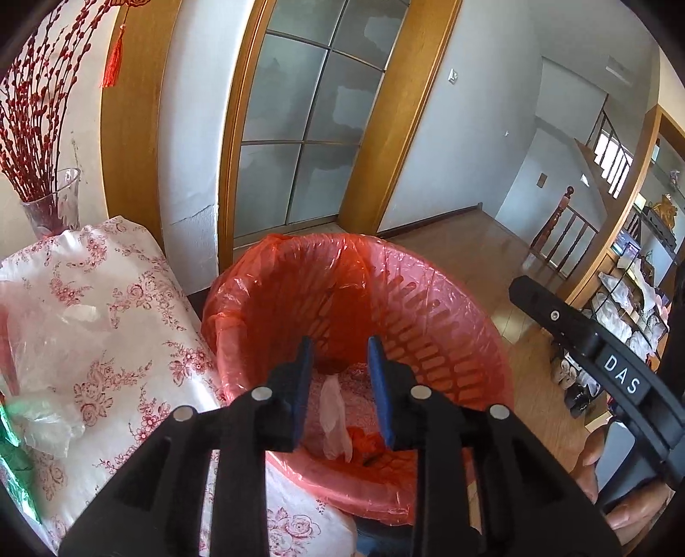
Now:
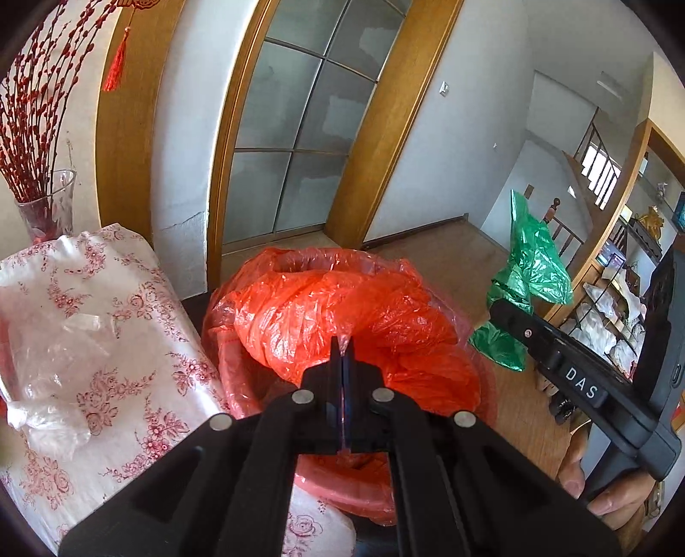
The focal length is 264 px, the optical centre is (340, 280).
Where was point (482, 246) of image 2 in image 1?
[497, 235]
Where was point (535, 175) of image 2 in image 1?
[548, 163]
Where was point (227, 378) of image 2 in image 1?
[223, 368]
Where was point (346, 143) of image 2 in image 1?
[356, 133]
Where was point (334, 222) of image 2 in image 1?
[347, 213]
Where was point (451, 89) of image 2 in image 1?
[459, 76]
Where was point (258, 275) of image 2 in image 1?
[260, 261]
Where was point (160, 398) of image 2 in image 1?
[155, 388]
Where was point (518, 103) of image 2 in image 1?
[528, 91]
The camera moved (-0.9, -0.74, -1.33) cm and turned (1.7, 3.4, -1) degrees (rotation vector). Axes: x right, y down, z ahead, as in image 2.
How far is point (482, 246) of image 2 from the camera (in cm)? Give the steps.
Same point in image 1: (497, 235)
Lens distortion: too large to triangulate
Depth by eye ≈ 306.4 cm
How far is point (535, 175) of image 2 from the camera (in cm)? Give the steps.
Same point in image 1: (548, 163)
Lens distortion: too large to triangulate
Depth by eye ≈ 361.6 cm
